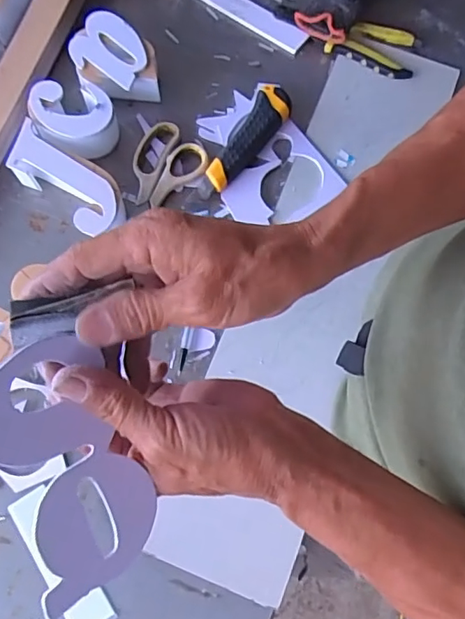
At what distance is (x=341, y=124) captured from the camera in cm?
59.9

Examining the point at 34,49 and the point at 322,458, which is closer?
the point at 322,458

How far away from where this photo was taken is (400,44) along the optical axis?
24.85 inches

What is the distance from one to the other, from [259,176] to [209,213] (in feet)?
0.224

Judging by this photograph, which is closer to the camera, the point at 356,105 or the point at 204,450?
the point at 204,450

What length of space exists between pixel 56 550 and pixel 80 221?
0.344 meters

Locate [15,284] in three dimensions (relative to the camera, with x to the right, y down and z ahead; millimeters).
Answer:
(-208, -24, 502)

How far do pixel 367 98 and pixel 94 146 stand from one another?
31.0cm

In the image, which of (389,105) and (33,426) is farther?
(389,105)

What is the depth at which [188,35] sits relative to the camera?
2.070ft

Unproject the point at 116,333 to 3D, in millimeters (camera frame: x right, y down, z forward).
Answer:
(-58, 12, 267)

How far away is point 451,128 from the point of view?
0.324 m

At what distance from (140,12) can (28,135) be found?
212mm

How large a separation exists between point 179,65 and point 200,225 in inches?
17.30

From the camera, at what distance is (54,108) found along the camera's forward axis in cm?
55.4

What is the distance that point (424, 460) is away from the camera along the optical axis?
34.6 cm

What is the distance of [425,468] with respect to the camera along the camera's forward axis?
0.345 meters

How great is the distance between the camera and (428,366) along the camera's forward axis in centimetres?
34.5

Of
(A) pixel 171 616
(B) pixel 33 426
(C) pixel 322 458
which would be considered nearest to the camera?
(B) pixel 33 426

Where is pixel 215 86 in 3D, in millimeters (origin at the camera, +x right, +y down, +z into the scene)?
(-20, -258, 616)

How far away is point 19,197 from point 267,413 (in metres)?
0.416

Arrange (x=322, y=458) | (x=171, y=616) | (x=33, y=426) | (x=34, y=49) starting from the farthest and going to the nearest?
(x=34, y=49) > (x=171, y=616) > (x=322, y=458) > (x=33, y=426)

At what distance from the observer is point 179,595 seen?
48.0cm
